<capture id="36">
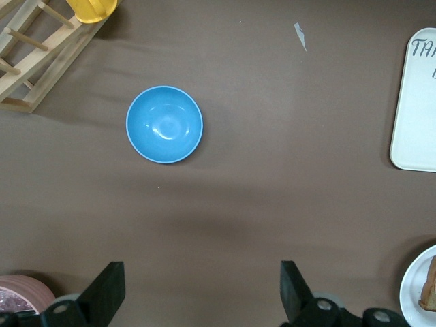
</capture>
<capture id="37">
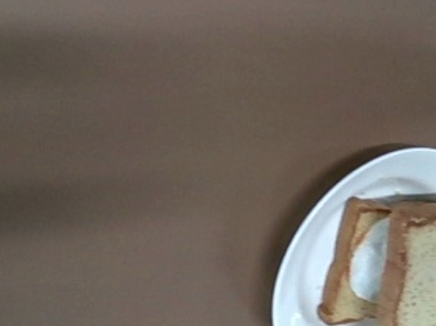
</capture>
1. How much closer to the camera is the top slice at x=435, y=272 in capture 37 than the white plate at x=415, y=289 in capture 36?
2.8 inches
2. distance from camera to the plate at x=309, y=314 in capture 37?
20.0 inches
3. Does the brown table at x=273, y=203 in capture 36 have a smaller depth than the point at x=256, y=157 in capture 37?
No
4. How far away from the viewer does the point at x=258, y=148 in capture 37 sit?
17.2 inches
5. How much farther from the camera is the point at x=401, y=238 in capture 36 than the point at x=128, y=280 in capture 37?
4.4 inches
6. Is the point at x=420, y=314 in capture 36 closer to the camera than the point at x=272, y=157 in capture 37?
No
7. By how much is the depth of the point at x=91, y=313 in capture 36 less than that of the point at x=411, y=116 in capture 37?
15.0 inches
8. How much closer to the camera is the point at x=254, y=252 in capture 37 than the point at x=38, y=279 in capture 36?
3.0 inches
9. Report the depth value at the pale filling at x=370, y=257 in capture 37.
19.2 inches
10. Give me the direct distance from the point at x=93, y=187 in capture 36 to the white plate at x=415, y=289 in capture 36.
27.3 inches
